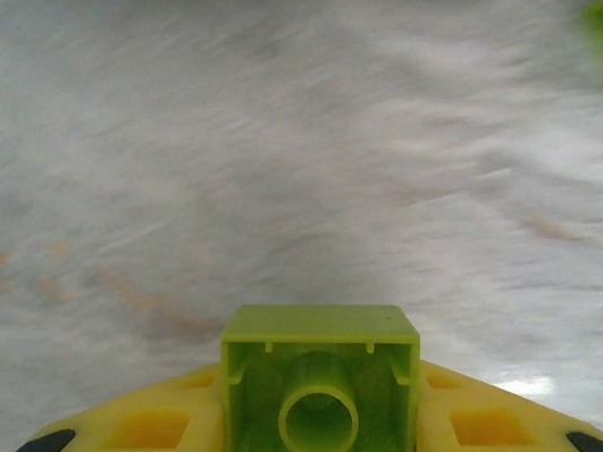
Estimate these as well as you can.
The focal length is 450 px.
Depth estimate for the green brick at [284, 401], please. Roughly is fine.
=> approx. 8 cm
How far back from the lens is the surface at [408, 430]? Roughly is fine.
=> approx. 6 cm
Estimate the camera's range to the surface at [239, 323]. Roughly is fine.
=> approx. 8 cm
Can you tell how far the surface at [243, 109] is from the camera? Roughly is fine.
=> approx. 11 cm
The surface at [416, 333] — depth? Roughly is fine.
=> approx. 7 cm
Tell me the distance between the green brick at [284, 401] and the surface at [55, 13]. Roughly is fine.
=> approx. 10 cm
